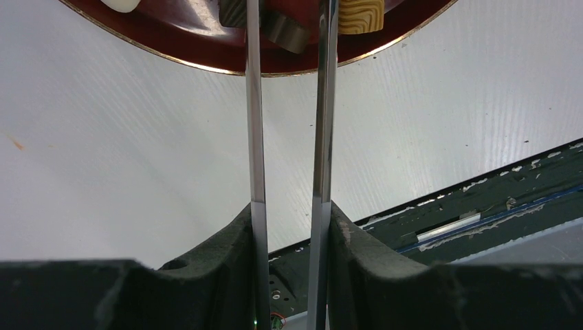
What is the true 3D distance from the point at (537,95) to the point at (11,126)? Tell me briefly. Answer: The Euclidean distance from the point at (537,95) to the point at (11,126) measures 39.7 cm.
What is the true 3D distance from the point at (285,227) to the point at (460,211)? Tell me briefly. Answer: The Euclidean distance from the point at (285,227) to the point at (460,211) measures 18.3 cm.
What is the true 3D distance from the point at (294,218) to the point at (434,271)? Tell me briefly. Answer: The Euclidean distance from the point at (294,218) to the point at (434,271) measures 25.4 cm.
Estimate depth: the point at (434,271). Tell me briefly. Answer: The point at (434,271) lies at roughly 4.0 cm from the camera.
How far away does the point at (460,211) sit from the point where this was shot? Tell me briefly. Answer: The point at (460,211) lies at roughly 30.8 cm from the camera.
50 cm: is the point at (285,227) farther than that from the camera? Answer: no
